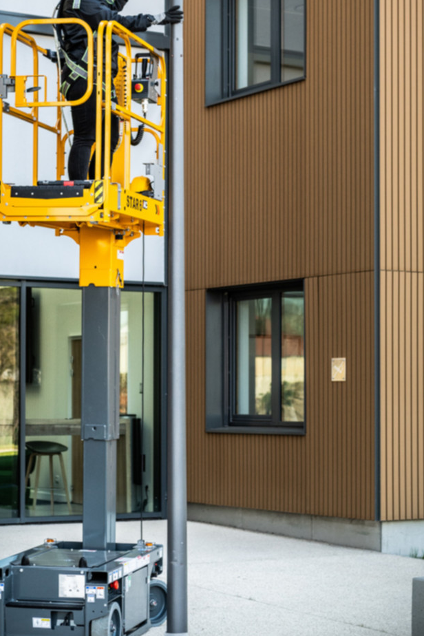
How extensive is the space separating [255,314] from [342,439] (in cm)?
246

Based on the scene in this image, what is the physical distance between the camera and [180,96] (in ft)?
26.0

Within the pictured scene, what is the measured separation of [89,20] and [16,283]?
6837 mm

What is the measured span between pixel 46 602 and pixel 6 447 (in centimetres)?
702

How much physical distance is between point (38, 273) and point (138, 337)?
165 centimetres

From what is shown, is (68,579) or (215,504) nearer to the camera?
(68,579)

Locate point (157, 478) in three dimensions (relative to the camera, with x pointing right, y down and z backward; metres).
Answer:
(-0.69, 2.04, -15.49)

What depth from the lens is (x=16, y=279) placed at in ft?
47.7

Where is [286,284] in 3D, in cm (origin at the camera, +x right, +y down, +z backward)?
(84, -38, -1374)

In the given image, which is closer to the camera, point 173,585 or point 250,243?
point 173,585

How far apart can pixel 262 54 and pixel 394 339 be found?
4276mm

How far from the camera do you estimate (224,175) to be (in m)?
14.5

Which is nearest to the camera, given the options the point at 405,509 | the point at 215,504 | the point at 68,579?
the point at 68,579

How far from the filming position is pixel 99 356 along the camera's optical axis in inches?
319

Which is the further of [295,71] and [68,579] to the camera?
[295,71]

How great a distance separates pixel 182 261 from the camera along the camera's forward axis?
795 cm

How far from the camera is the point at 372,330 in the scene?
476 inches

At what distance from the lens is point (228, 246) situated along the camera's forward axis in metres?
14.4

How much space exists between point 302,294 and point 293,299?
0.16 m

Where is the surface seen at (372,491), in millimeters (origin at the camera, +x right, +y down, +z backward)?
(1567, 1702, -11979)

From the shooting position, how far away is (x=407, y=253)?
1226cm

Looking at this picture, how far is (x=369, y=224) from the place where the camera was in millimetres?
12207

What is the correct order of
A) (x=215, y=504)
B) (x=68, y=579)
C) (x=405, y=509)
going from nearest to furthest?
(x=68, y=579)
(x=405, y=509)
(x=215, y=504)
